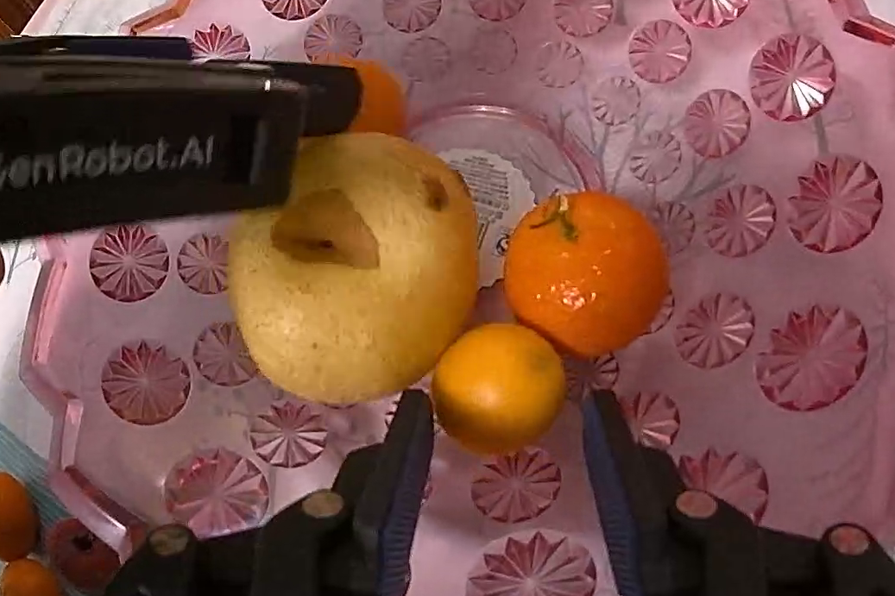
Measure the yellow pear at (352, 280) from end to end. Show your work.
Actual size: about 6.9 cm
Endpoints: (352, 132), (352, 403)
Apparent size = 403 - 132 = 271 px
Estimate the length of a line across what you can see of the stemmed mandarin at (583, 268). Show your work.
Actual size: about 4.4 cm
Endpoints: (518, 221), (654, 320)
Apparent size = sqrt((654 - 518)^2 + (320 - 221)^2) = 168 px
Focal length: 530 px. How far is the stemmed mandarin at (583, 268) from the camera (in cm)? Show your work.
Depth = focal length * actual size / apparent size = 530 * 4.4 / 168 = 13.9 cm
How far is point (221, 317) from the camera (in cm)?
15.3
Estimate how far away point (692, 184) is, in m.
0.159
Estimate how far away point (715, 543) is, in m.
0.065
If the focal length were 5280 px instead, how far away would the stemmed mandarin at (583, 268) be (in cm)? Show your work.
Depth = focal length * actual size / apparent size = 5280 * 4.4 / 168 = 138.3 cm
